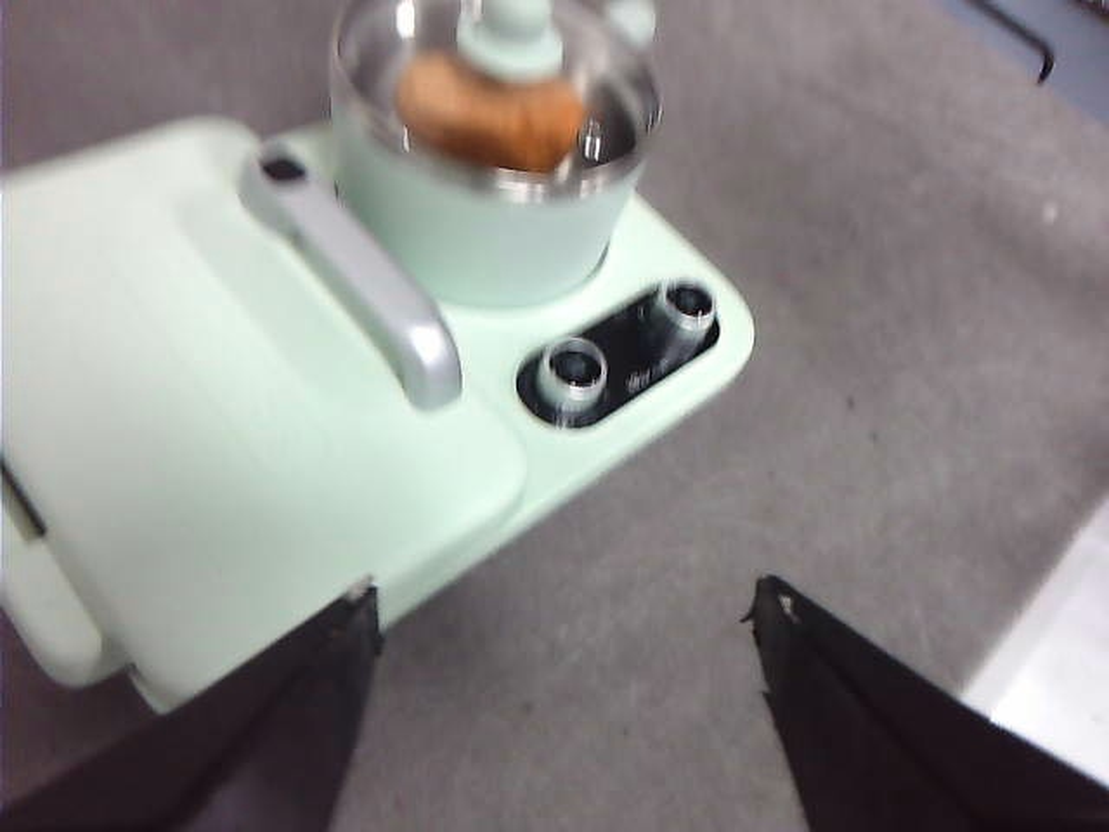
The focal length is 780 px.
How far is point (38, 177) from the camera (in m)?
0.36
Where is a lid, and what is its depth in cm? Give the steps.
Position in the image: (522, 42)
Opposite edges: (333, 100), (659, 100)
Size in pixels = 659 - 333 = 326 px
True size ≈ 15.2 cm
Distance from the camera = focal length · true size / size in pixels = 780 · 15.2 / 326 = 36.4 cm
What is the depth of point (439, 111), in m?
0.37
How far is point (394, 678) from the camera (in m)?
0.36
